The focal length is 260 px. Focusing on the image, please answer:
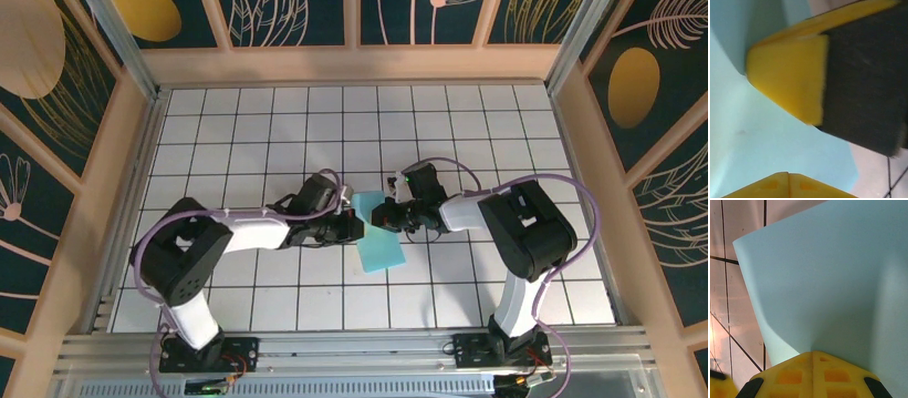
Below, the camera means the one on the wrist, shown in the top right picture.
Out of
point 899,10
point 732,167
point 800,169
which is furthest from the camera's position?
point 800,169

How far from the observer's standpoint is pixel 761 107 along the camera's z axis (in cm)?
12.0

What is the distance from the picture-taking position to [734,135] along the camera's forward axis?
11.0 centimetres

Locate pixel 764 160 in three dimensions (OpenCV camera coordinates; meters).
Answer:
(-0.022, 0.030, 0.125)

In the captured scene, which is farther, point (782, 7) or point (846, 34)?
point (782, 7)

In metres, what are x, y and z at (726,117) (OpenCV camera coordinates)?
(-0.035, 0.008, 0.106)

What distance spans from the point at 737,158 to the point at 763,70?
4.2 centimetres

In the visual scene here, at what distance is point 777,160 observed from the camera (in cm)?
13.2

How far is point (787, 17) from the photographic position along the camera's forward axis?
0.416 ft

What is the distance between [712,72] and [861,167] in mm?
146

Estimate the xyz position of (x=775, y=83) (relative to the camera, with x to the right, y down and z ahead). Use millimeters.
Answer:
(-13, -6, 98)

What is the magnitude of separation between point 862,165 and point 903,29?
0.143 m

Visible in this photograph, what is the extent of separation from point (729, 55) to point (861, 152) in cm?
13.7

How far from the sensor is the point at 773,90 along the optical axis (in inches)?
3.89

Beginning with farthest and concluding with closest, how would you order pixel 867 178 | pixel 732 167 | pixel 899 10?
pixel 867 178
pixel 732 167
pixel 899 10

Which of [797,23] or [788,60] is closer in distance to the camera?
[788,60]

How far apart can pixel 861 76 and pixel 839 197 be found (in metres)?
0.039

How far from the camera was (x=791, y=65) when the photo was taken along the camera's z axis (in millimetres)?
91

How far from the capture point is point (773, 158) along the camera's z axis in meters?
0.130

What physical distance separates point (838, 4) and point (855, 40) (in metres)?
0.085

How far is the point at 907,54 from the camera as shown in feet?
0.282

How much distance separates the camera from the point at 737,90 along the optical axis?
0.109m

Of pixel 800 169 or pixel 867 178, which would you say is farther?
pixel 867 178
